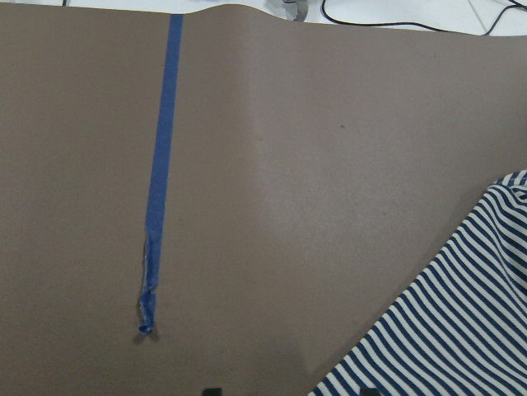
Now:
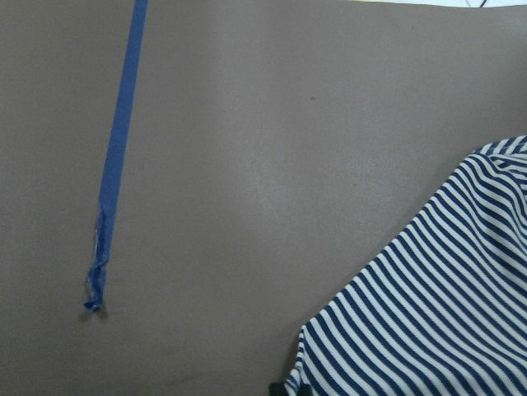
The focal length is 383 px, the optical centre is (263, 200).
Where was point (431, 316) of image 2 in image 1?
[459, 342]
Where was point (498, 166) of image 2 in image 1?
[519, 197]
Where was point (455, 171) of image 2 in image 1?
[480, 201]
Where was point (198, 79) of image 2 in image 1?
[234, 107]
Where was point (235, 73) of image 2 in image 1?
[268, 101]
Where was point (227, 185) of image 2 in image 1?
[265, 212]
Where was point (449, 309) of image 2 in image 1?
[476, 336]
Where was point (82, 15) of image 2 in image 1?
[121, 41]
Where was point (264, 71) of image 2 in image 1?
[295, 99]
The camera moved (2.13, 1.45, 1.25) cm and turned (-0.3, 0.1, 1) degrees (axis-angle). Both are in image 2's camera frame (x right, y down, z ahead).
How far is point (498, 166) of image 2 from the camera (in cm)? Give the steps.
Match in image 1: (519, 197)
Lens distortion: small
Corrected for the turn = (519, 197) rotated by (0.3, -0.1, -1) degrees = (518, 191)
Parallax in y = 191 − 166 = 25 px
Pixels from centre = 191 − 200 = -9 px
Depth = (focal length × move down − pixels from centre × move ahead) ÷ parallax = (383 × 1.45 − (-9) × 1.25) ÷ 25 = (555.35 − (-11.25)) ÷ 25 = 566.6 ÷ 25 = 22.7 cm
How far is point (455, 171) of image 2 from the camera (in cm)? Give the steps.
Match in image 1: (480, 201)
Lens distortion: small
Corrected for the turn = (480, 201) rotated by (0.3, -0.1, -1) degrees = (479, 195)
Parallax in x = 479 − 455 = 24 px
Pixels from centre = 479 − 263 = 216 px
Depth = (focal length × move right − pixels from centre × move ahead) ÷ parallax = (383 × 2.13 − 216 × 1.25) ÷ 24 = (815.79 − 270) ÷ 24 = 545.79 ÷ 24 = 22.7 cm
